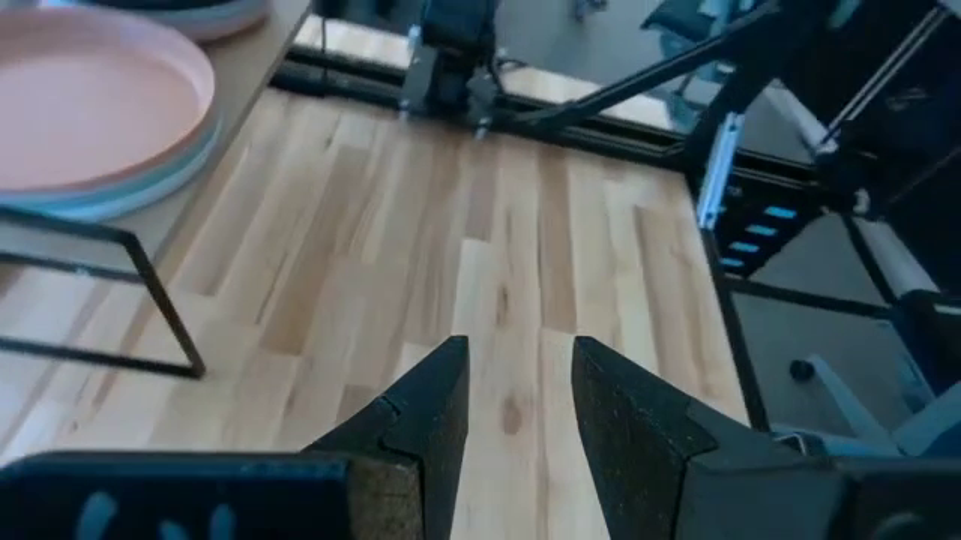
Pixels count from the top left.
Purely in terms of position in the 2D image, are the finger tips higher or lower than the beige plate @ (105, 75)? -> lower
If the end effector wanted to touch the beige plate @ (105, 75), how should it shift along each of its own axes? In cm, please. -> left by 29.1, up by 7.2, forward by 28.6
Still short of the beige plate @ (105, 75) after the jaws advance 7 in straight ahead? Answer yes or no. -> yes
